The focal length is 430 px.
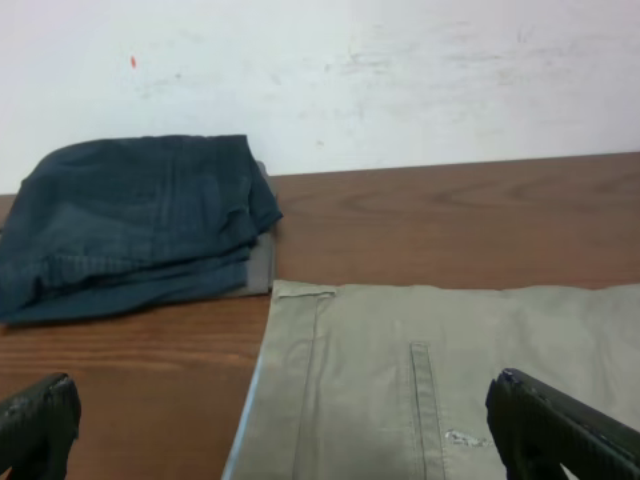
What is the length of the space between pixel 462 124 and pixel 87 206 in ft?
1.528

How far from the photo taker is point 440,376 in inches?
12.11

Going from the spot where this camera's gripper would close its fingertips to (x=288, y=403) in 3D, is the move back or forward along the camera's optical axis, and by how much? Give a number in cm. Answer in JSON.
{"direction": "forward", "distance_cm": 19.5}

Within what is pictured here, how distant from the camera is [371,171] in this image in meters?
0.609

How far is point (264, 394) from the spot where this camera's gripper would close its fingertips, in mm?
216

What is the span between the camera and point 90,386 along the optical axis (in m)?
0.303

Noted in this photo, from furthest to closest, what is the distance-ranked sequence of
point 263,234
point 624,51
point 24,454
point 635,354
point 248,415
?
point 624,51 > point 263,234 > point 635,354 > point 248,415 > point 24,454

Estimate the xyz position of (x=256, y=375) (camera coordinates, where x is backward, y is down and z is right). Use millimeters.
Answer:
(-311, 98, -46)

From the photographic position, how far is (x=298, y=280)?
405 millimetres

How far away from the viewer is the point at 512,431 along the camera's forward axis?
0.289 feet

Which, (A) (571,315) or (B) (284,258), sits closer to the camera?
(A) (571,315)

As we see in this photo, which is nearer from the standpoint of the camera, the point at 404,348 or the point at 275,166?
the point at 404,348

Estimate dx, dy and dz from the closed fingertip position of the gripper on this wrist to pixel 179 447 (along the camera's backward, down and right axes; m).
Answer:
(-0.168, 0.096, -0.079)

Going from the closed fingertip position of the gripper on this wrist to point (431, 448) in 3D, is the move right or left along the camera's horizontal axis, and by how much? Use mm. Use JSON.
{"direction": "right", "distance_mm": 75}

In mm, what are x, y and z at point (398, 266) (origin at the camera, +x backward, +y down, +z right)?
(-420, 25, 73)

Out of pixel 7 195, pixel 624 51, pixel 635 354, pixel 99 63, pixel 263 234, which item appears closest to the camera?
pixel 635 354

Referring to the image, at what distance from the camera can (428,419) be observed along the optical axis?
0.916 ft

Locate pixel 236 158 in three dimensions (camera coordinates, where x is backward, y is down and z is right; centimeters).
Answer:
(-50.0, -9.6, -9.8)

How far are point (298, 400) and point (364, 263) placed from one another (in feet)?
0.555

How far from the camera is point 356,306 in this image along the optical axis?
37.4cm

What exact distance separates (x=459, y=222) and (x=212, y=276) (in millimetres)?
273

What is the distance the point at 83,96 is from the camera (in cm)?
52.3

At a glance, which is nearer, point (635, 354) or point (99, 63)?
point (635, 354)

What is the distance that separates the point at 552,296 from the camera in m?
0.374

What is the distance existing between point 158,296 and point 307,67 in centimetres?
33.1

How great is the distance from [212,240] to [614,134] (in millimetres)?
550

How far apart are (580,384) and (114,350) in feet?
1.114
